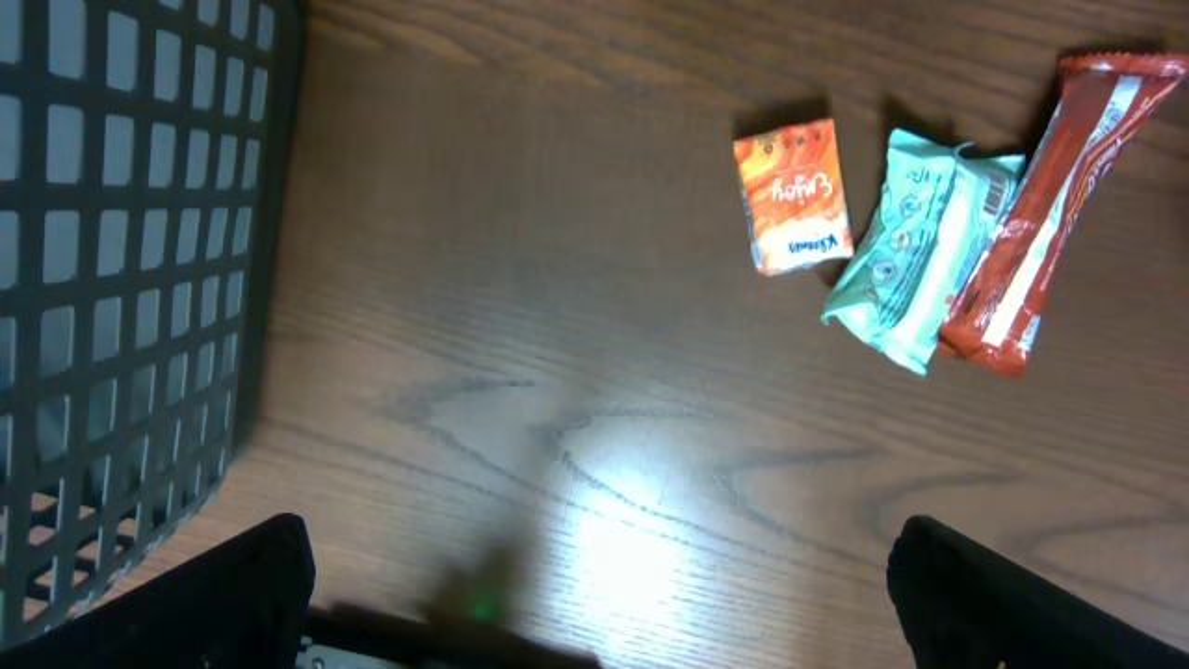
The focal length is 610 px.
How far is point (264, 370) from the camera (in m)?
0.402
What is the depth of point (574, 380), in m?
0.383
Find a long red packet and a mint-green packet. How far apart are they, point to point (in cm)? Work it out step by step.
Long red packet: at (1117, 84), depth ≈ 29.7 cm
Mint-green packet: at (948, 196), depth ≈ 30.2 cm
Gap across the image ≈ 9.8 cm
Depth gap = 30.2 − 29.7 = 0.5 cm
Total distance = √(gap across the image² + depth gap²) = √(9.8² + 0.5²) = 9.8 cm
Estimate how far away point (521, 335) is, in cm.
38.1
